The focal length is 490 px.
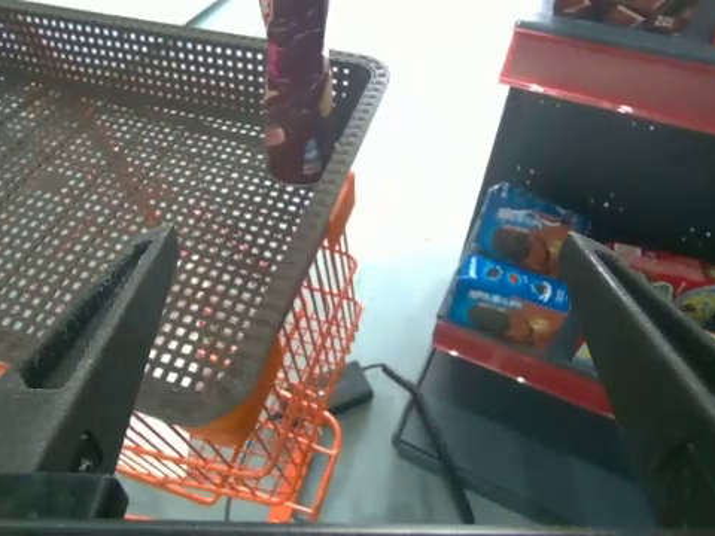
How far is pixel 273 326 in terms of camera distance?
296 millimetres

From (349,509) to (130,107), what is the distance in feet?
2.86

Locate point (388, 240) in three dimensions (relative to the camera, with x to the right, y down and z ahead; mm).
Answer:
(94, -84, 1515)

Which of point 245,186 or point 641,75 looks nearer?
point 641,75

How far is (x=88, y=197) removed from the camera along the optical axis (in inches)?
17.33

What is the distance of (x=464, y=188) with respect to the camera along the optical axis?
1.64 meters

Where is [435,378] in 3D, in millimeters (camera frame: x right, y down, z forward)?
(181, 256, 1138)

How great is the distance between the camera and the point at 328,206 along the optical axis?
35.8 cm

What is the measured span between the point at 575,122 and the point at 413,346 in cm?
72.5

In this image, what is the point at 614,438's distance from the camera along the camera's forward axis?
107.9 cm

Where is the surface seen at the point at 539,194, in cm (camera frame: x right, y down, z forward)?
(27.8, -11.2, 76.5)

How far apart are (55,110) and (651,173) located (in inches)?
29.91

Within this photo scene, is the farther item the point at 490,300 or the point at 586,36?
the point at 490,300

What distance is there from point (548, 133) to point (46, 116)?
661 mm

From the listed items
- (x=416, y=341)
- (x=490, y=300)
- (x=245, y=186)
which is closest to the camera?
(x=245, y=186)

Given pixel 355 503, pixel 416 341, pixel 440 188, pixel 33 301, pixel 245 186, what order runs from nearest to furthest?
pixel 33 301 → pixel 245 186 → pixel 355 503 → pixel 416 341 → pixel 440 188

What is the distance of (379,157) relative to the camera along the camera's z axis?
67.26 inches

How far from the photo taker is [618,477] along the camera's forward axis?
1.02 meters

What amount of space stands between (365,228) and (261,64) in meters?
1.07

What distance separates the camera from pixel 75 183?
0.45 metres

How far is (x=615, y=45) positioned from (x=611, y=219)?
0.41 m

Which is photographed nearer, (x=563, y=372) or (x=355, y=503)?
(x=563, y=372)

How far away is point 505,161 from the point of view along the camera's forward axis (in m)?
0.78
